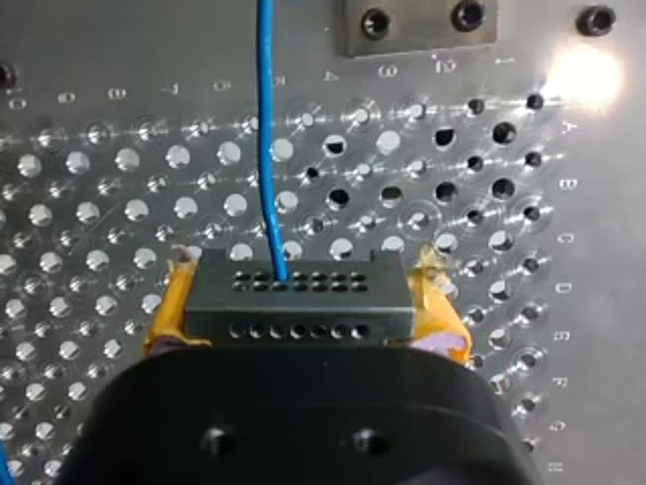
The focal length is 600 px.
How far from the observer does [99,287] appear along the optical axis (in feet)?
0.816

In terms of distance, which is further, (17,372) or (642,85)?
(17,372)

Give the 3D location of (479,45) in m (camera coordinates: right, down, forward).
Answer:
(0.053, -0.066, 0.208)

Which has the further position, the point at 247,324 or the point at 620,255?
the point at 620,255

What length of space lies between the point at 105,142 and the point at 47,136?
2.3cm

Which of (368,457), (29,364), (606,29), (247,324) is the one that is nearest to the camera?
(368,457)

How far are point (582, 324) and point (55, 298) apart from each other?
214 millimetres

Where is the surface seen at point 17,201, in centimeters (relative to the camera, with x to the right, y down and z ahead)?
(-12.4, -1.7, 24.0)

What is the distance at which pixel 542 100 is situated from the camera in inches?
8.54

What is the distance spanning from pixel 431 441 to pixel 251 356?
0.027 metres

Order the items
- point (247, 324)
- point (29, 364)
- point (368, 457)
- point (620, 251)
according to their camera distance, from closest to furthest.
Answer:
1. point (368, 457)
2. point (247, 324)
3. point (620, 251)
4. point (29, 364)

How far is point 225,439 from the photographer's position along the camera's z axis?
72mm

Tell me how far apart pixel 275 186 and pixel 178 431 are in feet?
0.548

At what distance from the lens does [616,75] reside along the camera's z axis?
0.213 meters

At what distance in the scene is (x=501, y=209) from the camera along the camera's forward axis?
0.751 ft

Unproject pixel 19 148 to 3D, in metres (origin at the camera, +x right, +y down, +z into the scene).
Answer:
(-0.119, -0.037, 0.234)

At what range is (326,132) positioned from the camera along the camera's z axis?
225 millimetres

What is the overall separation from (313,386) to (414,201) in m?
0.159

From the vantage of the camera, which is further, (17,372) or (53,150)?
(17,372)

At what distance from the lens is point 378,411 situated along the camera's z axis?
2.96 inches

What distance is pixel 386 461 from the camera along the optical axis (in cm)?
6.8

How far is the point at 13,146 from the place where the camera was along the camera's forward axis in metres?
0.233

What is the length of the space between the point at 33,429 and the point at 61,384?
0.029 meters
